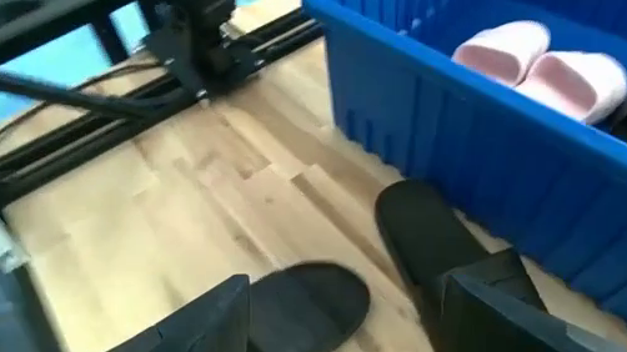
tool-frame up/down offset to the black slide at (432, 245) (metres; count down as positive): 0.115
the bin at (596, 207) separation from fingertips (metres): 0.301
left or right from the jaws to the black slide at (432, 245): right
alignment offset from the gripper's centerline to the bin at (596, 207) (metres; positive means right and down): [0.213, 0.046]
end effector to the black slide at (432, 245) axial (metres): 0.289
